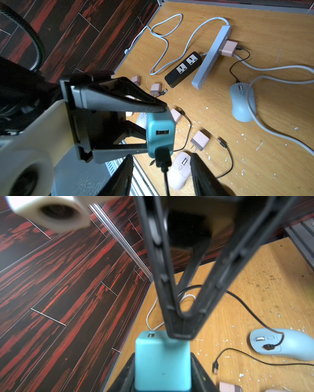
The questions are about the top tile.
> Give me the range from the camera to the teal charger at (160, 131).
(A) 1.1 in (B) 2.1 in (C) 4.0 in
C
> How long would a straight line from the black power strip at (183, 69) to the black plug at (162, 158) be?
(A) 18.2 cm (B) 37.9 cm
B
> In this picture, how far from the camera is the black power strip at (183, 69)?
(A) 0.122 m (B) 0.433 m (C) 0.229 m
B
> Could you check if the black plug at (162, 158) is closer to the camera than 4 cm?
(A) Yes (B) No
B
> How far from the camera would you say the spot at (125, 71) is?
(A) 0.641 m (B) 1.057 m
A
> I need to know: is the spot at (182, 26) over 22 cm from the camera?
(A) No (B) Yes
B
